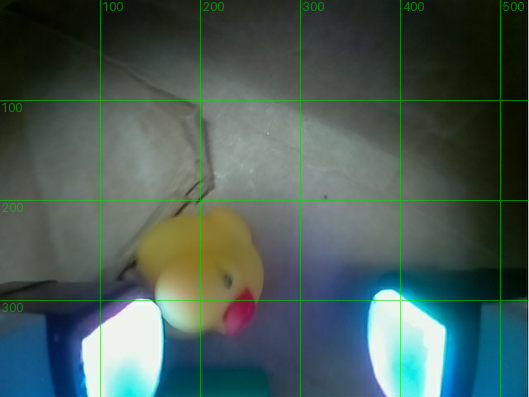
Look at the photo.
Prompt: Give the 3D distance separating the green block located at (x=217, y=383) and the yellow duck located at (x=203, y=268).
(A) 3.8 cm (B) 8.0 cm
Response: A

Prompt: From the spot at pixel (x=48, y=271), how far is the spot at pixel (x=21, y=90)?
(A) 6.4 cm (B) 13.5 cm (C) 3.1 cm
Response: A

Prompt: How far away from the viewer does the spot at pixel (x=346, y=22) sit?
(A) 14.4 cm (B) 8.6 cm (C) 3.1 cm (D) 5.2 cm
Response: B

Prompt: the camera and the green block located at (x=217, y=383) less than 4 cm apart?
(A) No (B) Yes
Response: A

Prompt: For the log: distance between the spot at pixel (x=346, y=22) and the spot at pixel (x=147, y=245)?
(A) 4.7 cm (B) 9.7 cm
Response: B

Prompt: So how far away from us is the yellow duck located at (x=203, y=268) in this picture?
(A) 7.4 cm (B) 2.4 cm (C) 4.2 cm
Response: A

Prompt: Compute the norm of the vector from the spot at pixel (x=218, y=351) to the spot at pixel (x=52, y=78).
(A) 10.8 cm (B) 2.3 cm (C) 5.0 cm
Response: A

